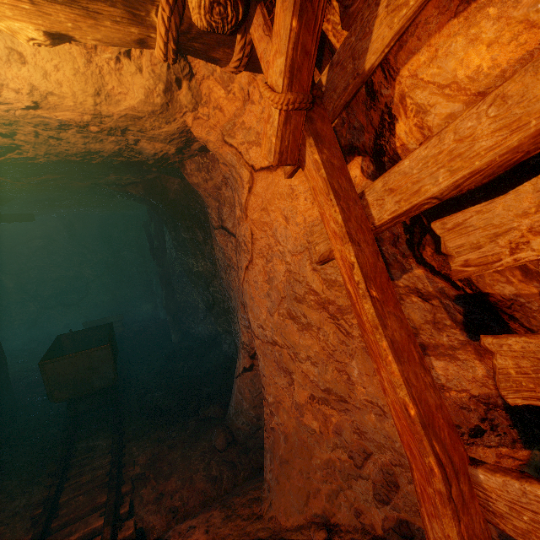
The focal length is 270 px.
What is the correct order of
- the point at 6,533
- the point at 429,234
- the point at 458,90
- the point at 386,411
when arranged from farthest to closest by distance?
the point at 6,533 → the point at 386,411 → the point at 429,234 → the point at 458,90

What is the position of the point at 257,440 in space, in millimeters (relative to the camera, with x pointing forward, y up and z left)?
(3998, -2518, 181)

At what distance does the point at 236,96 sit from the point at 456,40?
2.19m

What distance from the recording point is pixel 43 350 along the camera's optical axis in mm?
9680

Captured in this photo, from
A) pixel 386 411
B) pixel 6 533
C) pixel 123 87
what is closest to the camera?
pixel 386 411

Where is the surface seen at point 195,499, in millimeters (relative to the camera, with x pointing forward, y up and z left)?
(3395, -2880, 939)

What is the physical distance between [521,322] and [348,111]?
1.53m

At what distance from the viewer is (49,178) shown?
15.3 feet

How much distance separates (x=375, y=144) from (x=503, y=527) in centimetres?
193

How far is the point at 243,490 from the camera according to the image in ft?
10.4

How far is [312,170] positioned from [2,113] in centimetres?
317

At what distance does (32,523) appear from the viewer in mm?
3119

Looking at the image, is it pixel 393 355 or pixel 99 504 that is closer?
pixel 393 355

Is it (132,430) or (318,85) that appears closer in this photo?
(318,85)

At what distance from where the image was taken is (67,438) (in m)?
4.52

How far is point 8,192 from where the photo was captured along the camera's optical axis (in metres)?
5.14

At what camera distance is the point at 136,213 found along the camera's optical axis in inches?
435

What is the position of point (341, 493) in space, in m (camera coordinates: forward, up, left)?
(2.41, -1.99, -0.64)

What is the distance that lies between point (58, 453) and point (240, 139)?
18.4 feet

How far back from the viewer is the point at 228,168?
339cm

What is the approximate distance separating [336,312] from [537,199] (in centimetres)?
169

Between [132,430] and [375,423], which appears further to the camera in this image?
[132,430]

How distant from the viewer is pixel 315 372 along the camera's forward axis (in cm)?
269
